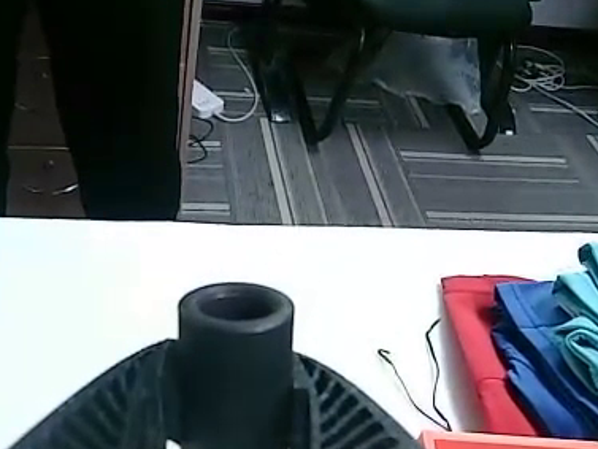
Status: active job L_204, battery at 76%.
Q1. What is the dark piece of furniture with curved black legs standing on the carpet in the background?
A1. A chair.

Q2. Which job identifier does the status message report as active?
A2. L_204.

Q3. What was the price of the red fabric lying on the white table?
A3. The photo cannot show its price.

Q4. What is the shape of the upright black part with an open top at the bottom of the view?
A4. A hollow cylinder.

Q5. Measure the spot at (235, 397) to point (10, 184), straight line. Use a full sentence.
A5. The estimated distance from point (10, 184) to the spot at (235, 397) is 1.46 metres.

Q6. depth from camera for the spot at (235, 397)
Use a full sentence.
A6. Along the camera's viewing axis, the spot at (235, 397) is 0.12 metres out.

